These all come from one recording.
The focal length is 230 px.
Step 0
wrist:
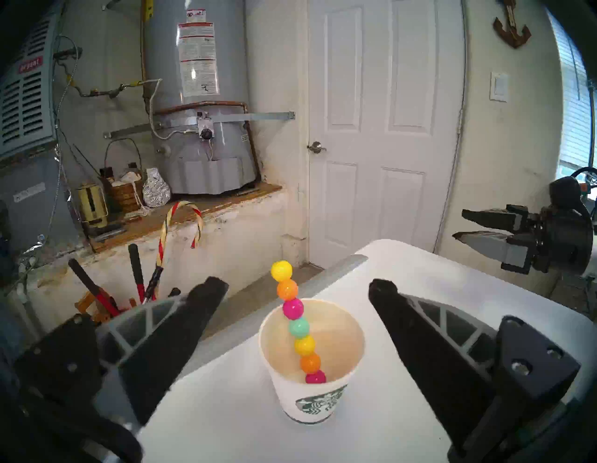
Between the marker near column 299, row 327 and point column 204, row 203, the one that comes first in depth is the marker near column 299, row 327.
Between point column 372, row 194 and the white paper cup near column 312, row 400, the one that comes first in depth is the white paper cup near column 312, row 400.
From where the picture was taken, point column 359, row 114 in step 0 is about 1.123 m away.
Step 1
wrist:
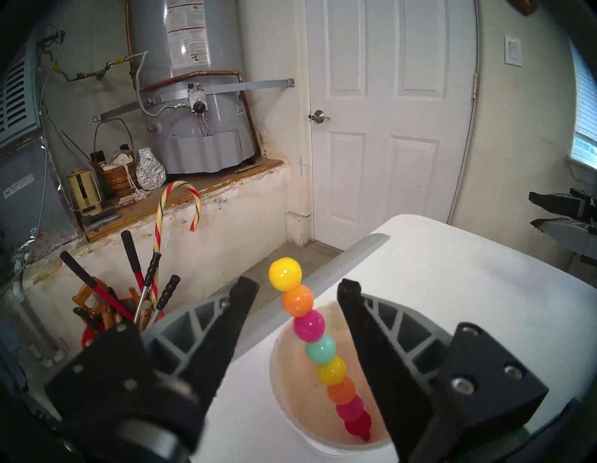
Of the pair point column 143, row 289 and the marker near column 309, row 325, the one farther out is point column 143, row 289.
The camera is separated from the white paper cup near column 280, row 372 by 0.117 m.
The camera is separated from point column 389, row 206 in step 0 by 1.199 m.
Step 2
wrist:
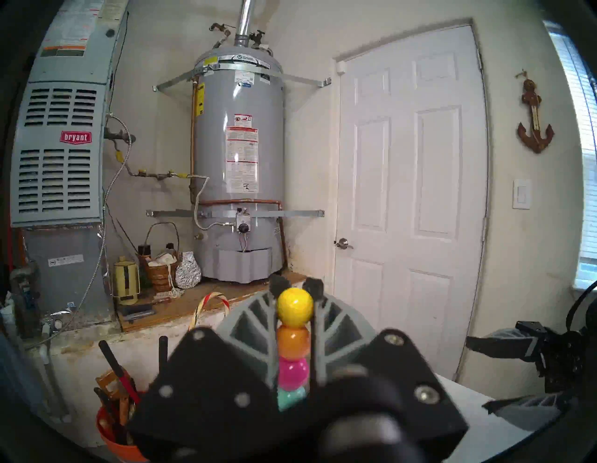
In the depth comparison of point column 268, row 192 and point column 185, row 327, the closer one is point column 185, row 327.
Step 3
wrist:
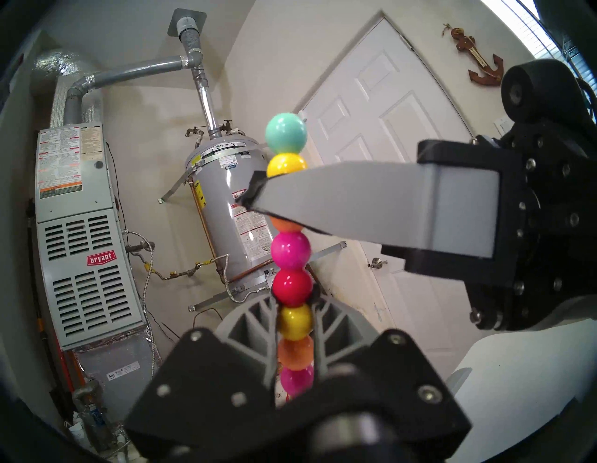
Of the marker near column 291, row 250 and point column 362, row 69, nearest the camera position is the marker near column 291, row 250.
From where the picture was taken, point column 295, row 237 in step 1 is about 1.688 m away.
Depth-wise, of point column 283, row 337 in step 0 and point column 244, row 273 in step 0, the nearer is point column 283, row 337 in step 0.
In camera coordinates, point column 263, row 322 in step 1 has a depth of 0.227 m.
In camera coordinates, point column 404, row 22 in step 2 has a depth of 1.003 m.
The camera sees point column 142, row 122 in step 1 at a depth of 1.171 m.
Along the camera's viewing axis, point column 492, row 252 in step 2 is 0.860 m out.
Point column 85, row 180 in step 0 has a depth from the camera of 1.180 m.
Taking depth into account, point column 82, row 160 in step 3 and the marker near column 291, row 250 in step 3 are 1.290 m apart.
